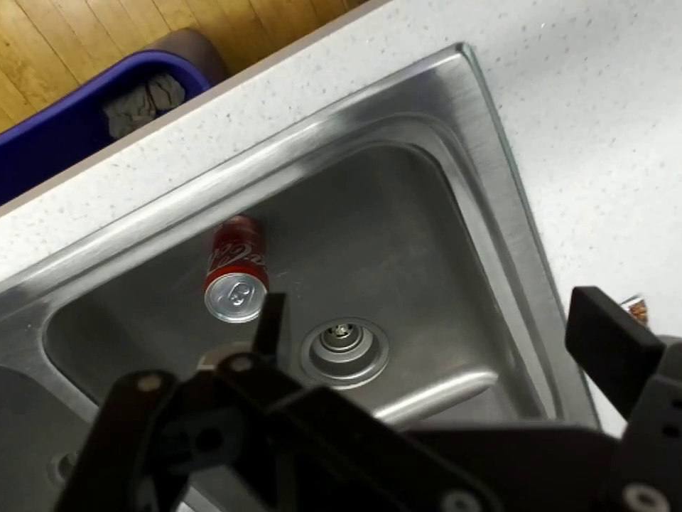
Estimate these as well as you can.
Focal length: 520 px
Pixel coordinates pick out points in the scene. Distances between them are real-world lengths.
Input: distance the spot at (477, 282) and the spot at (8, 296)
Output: 38.7 cm.
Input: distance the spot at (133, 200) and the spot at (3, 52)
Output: 97.6 cm.
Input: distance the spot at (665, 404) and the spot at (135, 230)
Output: 34.8 cm.
